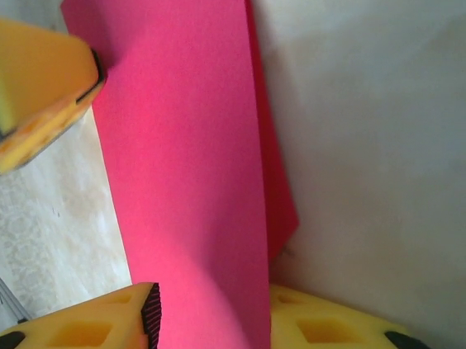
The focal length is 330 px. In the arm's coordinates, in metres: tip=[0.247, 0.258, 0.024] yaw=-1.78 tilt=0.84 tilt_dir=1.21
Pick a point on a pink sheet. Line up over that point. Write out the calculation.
Pink sheet: at (187, 139)
Spot straight below the gripper: (232, 280)
Offset right in the image ≈ -0.022 m
Offset up in the image ≈ 0.041 m
Image right, in the arm's axes = (cos(yaw), sin(yaw)) = (cos(-1.78), sin(-1.78)) = (-0.208, -0.978)
Image up, in the arm's axes = (-sin(yaw), cos(yaw)) = (0.978, -0.208)
Move = offset right × image right + offset up × image up = -0.022 × (-0.208, -0.978) + 0.041 × (0.978, -0.208) = (0.045, 0.013) m
Goal = tip + move = (0.247, 0.258) + (0.045, 0.013) = (0.292, 0.271) m
Length of the move = √(0.045² + 0.013²) = 0.047 m
Lined up before the move (within 0.02 m)? 0.047 ≥ 0.02, so no
